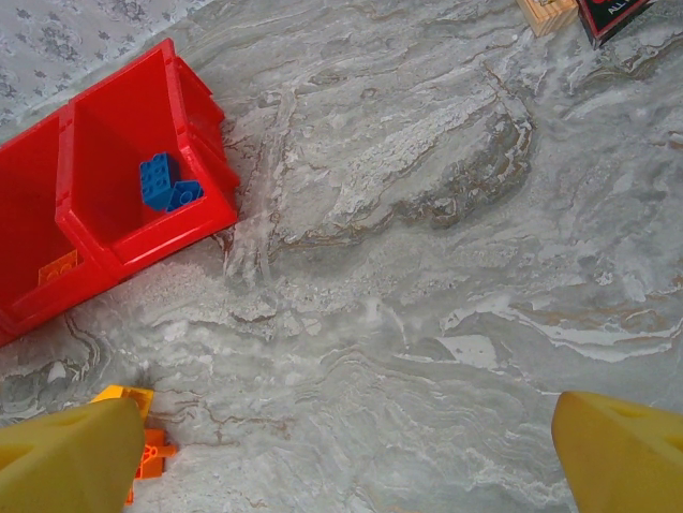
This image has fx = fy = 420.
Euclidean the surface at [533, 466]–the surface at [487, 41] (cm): 31.2
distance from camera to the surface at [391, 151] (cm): 33.3
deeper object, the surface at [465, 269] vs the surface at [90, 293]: surface at [90, 293]
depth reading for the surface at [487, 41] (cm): 33.9
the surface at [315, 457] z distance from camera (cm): 26.6
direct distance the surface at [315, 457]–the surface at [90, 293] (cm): 24.0
